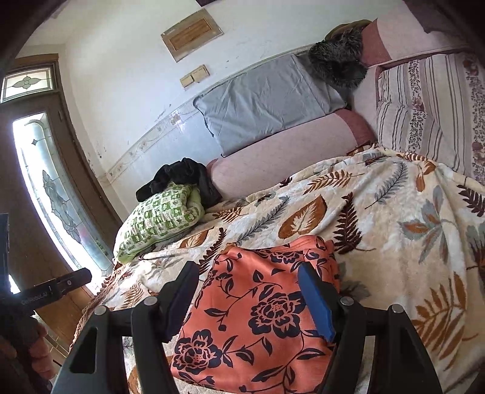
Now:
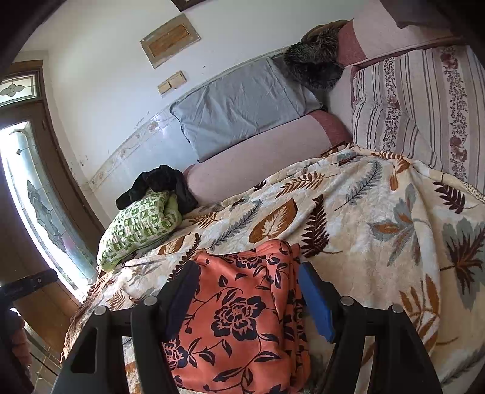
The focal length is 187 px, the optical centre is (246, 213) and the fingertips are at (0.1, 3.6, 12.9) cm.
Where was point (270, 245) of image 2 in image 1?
[305, 241]
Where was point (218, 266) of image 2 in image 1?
[251, 261]
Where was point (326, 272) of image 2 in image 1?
[361, 269]
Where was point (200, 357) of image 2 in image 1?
[236, 356]
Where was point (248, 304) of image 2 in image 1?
[290, 299]
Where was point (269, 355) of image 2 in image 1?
[314, 352]
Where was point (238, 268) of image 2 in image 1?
[274, 263]
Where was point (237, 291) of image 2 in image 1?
[275, 286]
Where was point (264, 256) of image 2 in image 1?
[301, 251]
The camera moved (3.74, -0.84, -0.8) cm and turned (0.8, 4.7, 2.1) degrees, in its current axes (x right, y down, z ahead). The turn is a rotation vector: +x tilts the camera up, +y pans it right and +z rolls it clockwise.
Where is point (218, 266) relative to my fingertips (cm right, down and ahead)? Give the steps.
Same point in image 1: (251, 261)
Lens distortion: too large to triangulate
Depth by eye ≈ 32.6 cm
Right of the camera ≈ -5.1 cm
Down from the camera ≈ 9.6 cm
Offset = (right, down, depth) - fingertips = (-5.1, 9.6, 32.6) - (0.1, 3.6, 12.9) = (-5.2, 6.0, 19.7) cm
If I closed now, would that point be between the fingertips? no
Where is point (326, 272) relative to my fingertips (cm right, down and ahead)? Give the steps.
Same point in image 1: (361, 269)
Lens distortion: too large to triangulate
Depth by eye ≈ 27.1 cm
Right of the camera ≈ 13.0 cm
Down from the camera ≈ 9.4 cm
Offset = (right, down, depth) - fingertips = (13.0, 9.4, 27.1) - (0.1, 3.6, 12.9) = (12.9, 5.8, 14.2) cm
If I closed now, would that point be between the fingertips? no
